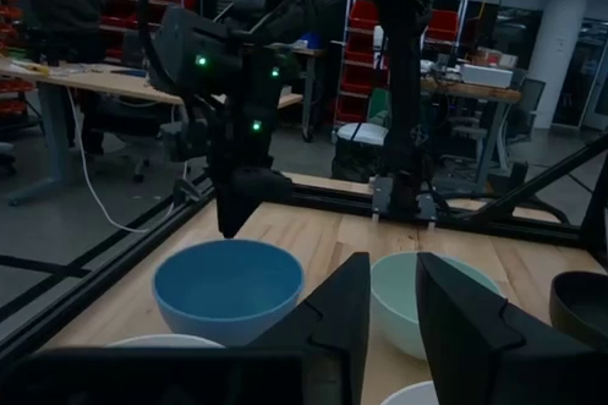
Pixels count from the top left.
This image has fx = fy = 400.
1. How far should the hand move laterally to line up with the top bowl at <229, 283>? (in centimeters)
About 17.3 cm left.
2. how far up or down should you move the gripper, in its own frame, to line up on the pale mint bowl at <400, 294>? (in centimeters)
The gripper's vertical error to the pale mint bowl at <400, 294>, expressed in its own frame, is 21.6 cm down.
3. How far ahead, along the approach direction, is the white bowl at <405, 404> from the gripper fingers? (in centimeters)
13.3 cm more.
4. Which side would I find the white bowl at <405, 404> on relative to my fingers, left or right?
Easy: right.
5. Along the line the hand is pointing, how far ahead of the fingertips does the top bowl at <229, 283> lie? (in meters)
0.317 m in the pointing direction.
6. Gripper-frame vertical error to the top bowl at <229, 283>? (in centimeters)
The gripper's vertical error to the top bowl at <229, 283>, expressed in its own frame, is 19.4 cm down.
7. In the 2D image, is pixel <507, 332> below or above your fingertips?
Pixel <507, 332> appears below the fingertips in the 2D image.
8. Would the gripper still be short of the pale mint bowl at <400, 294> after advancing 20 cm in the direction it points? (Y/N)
Y
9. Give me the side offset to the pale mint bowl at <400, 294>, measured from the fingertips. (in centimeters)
For the pale mint bowl at <400, 294>: 3.5 cm right.
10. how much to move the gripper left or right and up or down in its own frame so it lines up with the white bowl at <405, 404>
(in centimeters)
Aligning the claw with the white bowl at <405, 404> in the gripper's own frame takes 2.1 cm right and 18.8 cm down.
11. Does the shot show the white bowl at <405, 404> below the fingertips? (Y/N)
Y.
